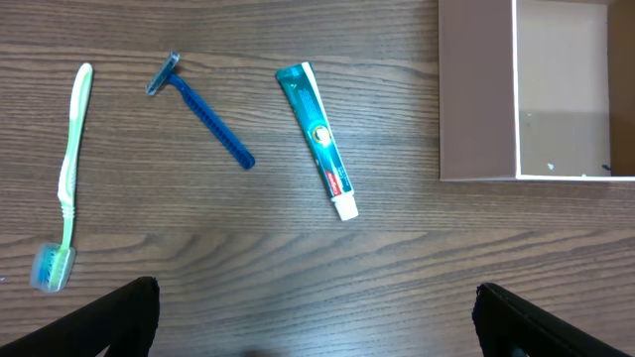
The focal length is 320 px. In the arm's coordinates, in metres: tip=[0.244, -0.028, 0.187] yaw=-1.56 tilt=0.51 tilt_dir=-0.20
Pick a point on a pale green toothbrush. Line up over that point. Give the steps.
Pale green toothbrush: pixel (54, 259)
Spot straight below the gripper: (291, 225)
Error right in the picture: about -0.192 m
Error up in the picture: about -0.028 m
Picture right, in the arm's axes = (cos(yaw), sin(yaw)) = (cos(-1.56), sin(-1.56)) = (0.011, -1.000)
Picture up, in the arm's axes = (-sin(yaw), cos(yaw)) = (1.000, 0.011)
Move = error right * picture right + error up * picture up = -0.192 * (0.011, -1.000) + (-0.028) * (1.000, 0.011) = (-0.030, 0.192) m
Goal = tip + move = (0.244, -0.028) + (-0.030, 0.192) = (0.214, 0.164) m
Length of the move = sqrt((-0.030)^2 + 0.192^2) = 0.194 m
Lined up to begin with (within 0.02 m)? 0.194 >= 0.02, so no
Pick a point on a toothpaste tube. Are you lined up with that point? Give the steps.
Toothpaste tube: pixel (296, 78)
Spot straight below the gripper: (291, 225)
Error right in the picture: about 0.001 m
Error up in the picture: about 0.130 m
Picture right, in the arm's axes = (cos(yaw), sin(yaw)) = (cos(-1.56), sin(-1.56)) = (0.011, -1.000)
Picture up, in the arm's axes = (-sin(yaw), cos(yaw)) = (1.000, 0.011)
Move = error right * picture right + error up * picture up = 0.001 * (0.011, -1.000) + 0.130 * (1.000, 0.011) = (0.130, 0.000) m
Goal = tip + move = (0.244, -0.028) + (0.130, 0.000) = (0.374, -0.028) m
Length of the move = sqrt(0.130^2 + 0.000^2) = 0.130 m
Lined up (within 0.02 m)? 0.130 >= 0.02, so no
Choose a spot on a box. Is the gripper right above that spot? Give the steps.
Box: pixel (537, 55)
Spot straight below the gripper: (291, 225)
Error right in the picture: about 0.243 m
Error up in the picture: about 0.170 m
Picture right, in the arm's axes = (cos(yaw), sin(yaw)) = (cos(-1.56), sin(-1.56)) = (0.011, -1.000)
Picture up, in the arm's axes = (-sin(yaw), cos(yaw)) = (1.000, 0.011)
Move = error right * picture right + error up * picture up = 0.243 * (0.011, -1.000) + 0.170 * (1.000, 0.011) = (0.173, -0.241) m
Goal = tip + move = (0.244, -0.028) + (0.173, -0.241) = (0.417, -0.269) m
Length of the move = sqrt(0.173^2 + (-0.241)^2) = 0.297 m
Lined up (within 0.02 m)? 0.297 >= 0.02, so no
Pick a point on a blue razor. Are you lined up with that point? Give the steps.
Blue razor: pixel (166, 75)
Spot straight below the gripper: (291, 225)
Error right in the picture: about -0.108 m
Error up in the picture: about 0.126 m
Picture right, in the arm's axes = (cos(yaw), sin(yaw)) = (cos(-1.56), sin(-1.56)) = (0.011, -1.000)
Picture up, in the arm's axes = (-sin(yaw), cos(yaw)) = (1.000, 0.011)
Move = error right * picture right + error up * picture up = -0.108 * (0.011, -1.000) + 0.126 * (1.000, 0.011) = (0.125, 0.109) m
Goal = tip + move = (0.244, -0.028) + (0.125, 0.109) = (0.369, 0.081) m
Length of the move = sqrt(0.125^2 + 0.109^2) = 0.166 m
Lined up (within 0.02 m)? 0.166 >= 0.02, so no
